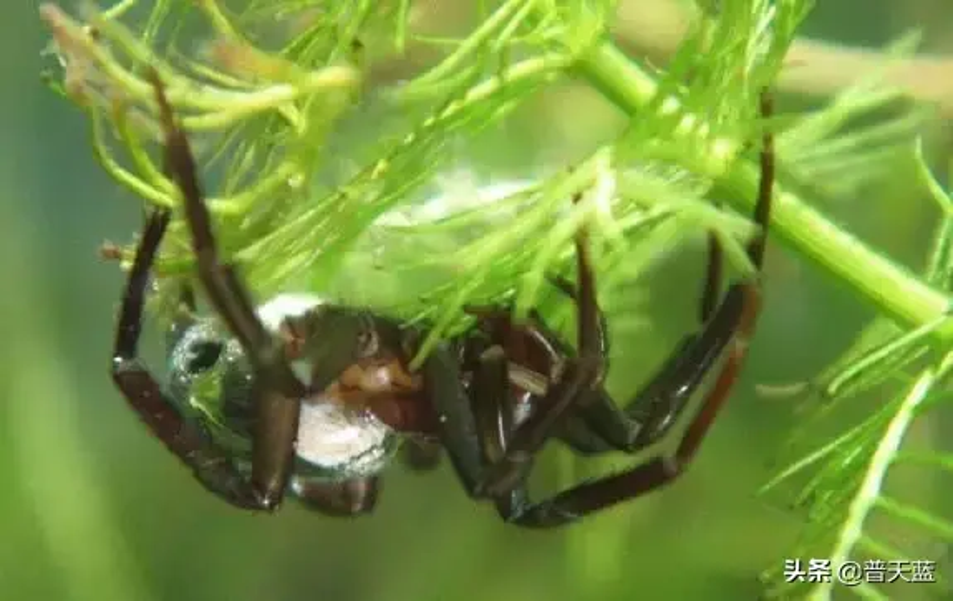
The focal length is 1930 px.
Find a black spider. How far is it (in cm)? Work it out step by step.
Location: (372, 398)
Edges: (113, 368), (725, 398)
Size in pixels = √((725 − 113)² + (398 − 368)²) = 613 px
Actual size ≈ 1.8 cm
Distance = focal length × actual size ÷ size in pixels = 1930 × 1.8 ÷ 613 = 5.7 cm
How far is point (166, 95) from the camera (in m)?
0.047
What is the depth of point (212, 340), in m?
0.057
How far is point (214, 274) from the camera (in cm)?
4.9
